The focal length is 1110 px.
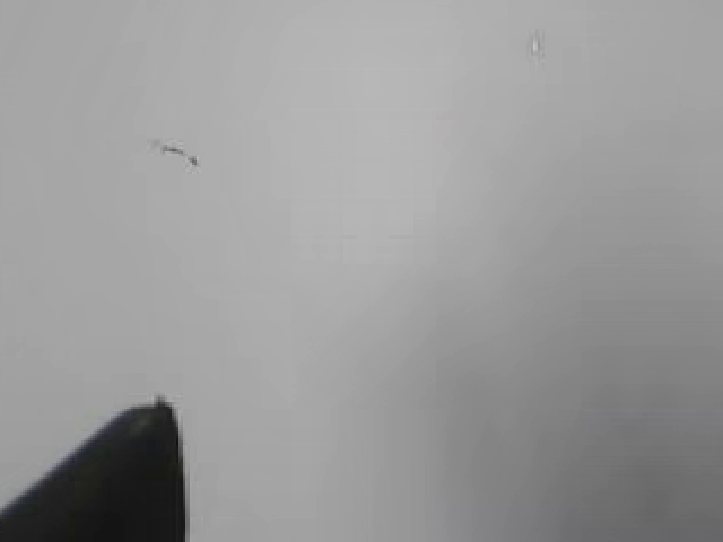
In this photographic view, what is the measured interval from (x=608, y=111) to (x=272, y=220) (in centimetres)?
10.9

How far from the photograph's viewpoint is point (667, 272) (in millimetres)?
329

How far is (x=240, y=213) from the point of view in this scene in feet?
1.147

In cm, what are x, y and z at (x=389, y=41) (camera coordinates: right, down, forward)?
(0.9, -7.1, 34.0)

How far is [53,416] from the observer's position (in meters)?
0.362

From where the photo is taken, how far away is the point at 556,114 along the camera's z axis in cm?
33.2

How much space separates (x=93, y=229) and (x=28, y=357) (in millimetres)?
45

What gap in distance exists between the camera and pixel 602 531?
13.22 inches

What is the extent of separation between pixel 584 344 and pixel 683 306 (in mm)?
32

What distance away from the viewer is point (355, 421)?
13.64 inches

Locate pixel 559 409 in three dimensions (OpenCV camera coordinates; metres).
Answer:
(0.060, 0.042, 0.336)

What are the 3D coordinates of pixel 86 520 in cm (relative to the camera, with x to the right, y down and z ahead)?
(-2.3, 2.1, 9.6)

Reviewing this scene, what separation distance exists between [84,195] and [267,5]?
0.083 metres

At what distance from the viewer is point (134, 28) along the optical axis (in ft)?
1.155

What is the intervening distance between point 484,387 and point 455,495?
0.034 m

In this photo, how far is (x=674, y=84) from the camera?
326 mm

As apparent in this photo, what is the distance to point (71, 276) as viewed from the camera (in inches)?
14.13

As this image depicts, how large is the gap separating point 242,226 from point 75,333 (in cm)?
6.3
